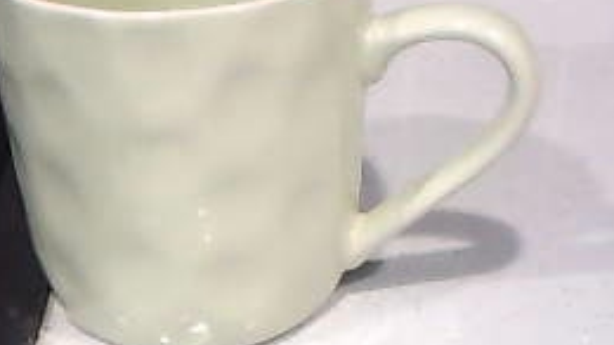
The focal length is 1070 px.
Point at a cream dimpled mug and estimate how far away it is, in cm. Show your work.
Location: (183, 128)
Edge pixels: (12, 155), (530, 51)
Span in the image = √((530 - 12)² + (155 - 51)²) = 528 px
Real span ≈ 12.1 cm
Depth = focal length × real span / span in the image = 1070 × 12.1 / 528 = 24.5 cm
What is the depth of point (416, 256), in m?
0.298
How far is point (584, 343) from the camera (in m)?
0.262
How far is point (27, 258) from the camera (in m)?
0.303
